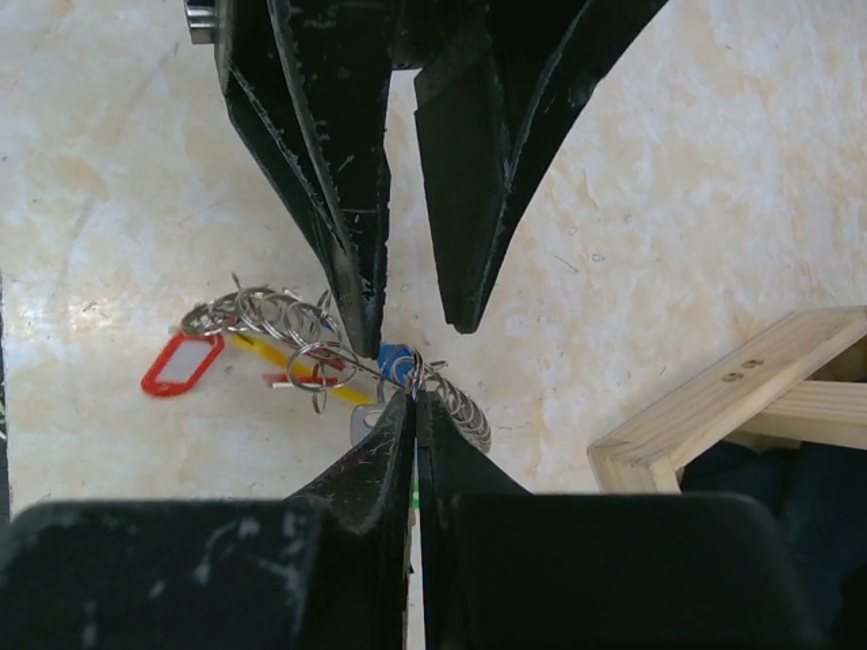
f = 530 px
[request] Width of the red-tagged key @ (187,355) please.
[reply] 19 millimetres.
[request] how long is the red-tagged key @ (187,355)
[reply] 34 millimetres.
